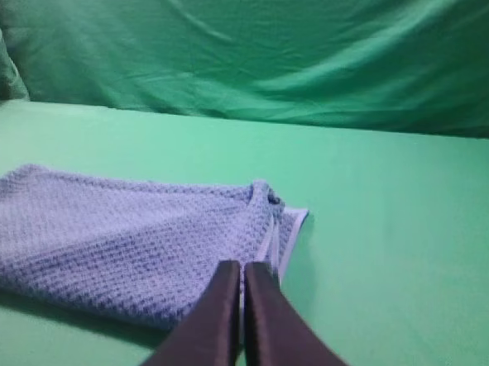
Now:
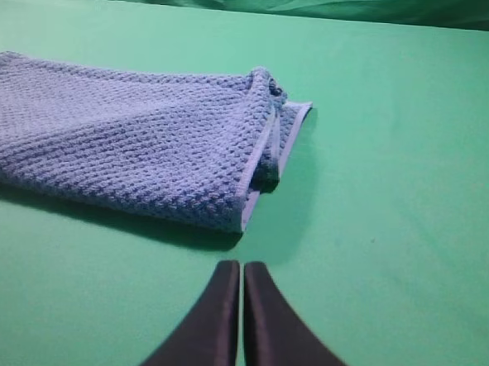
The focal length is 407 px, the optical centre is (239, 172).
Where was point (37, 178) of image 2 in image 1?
[50, 289]
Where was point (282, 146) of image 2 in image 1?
[281, 253]
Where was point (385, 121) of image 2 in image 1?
[378, 227]
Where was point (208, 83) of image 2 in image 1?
[211, 193]
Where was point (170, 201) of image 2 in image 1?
[175, 313]
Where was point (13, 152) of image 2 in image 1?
[29, 264]
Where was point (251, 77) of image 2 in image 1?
[251, 188]
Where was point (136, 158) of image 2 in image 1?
[145, 268]
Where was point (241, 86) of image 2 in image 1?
[242, 196]
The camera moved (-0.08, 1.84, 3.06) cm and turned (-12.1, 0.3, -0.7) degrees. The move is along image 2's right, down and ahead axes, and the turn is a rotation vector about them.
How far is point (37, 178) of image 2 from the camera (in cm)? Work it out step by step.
Match in image 1: (50, 289)
Lens distortion: small
Without the rotation = (50, 289) rotated by (12.1, -0.3, 0.7) degrees = (53, 198)
Parallax in y = 198 - 178 = 20 px
Pixels from centre = 198 - 172 = 26 px
Depth = (focal length · move down - pixels from centre · move ahead) / parallax = (407 · 1.84 - 26 · 3.06) / 20 = (748.88 - 79.56) / 20 = 669.32 / 20 = 33.5 cm
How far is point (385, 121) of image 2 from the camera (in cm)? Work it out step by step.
Match in image 1: (378, 227)
Lens distortion: small
Without the rotation = (378, 227) rotated by (12.1, -0.3, 0.7) degrees = (375, 142)
Parallax in y = 142 - 121 = 21 px
Pixels from centre = 142 - 172 = -30 px
Depth = (focal length · move down - pixels from centre · move ahead) / parallax = (407 · 1.84 - (-30) · 3.06) / 21 = (748.88 - (-91.8)) / 21 = 840.68 / 21 = 40.0 cm
